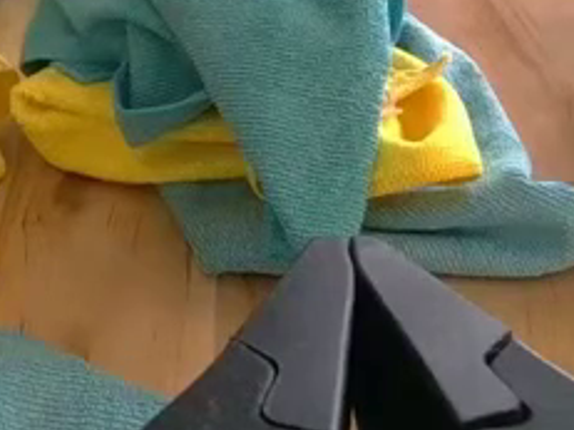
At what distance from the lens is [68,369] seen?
274mm

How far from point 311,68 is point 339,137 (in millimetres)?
27

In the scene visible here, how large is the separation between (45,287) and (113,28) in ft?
0.364

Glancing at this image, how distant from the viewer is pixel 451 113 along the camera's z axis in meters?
0.304

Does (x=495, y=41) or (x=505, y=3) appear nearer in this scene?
(x=495, y=41)

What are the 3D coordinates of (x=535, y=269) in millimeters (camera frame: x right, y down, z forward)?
(89, 19, 294)

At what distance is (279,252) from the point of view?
30.6 cm

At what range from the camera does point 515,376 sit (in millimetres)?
69

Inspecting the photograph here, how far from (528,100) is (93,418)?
0.247 meters

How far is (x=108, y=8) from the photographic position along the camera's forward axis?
33.1 cm

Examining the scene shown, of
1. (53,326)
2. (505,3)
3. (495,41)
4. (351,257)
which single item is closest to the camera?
(351,257)

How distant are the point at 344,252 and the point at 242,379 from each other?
3.5 cm

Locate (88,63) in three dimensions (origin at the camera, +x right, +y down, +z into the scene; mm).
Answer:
(-89, -68, 355)

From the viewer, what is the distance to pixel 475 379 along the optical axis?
69mm

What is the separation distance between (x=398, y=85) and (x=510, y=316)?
0.097m

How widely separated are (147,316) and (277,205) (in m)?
0.068

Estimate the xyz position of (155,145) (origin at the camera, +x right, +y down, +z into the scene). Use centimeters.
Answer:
(-5.5, -3.0, 33.8)

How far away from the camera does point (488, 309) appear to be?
291 mm

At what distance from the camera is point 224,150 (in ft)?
1.090

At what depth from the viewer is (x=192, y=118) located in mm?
320

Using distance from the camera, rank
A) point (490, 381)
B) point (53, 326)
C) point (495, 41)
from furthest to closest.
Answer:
point (495, 41), point (53, 326), point (490, 381)

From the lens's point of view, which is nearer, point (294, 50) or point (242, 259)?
point (294, 50)
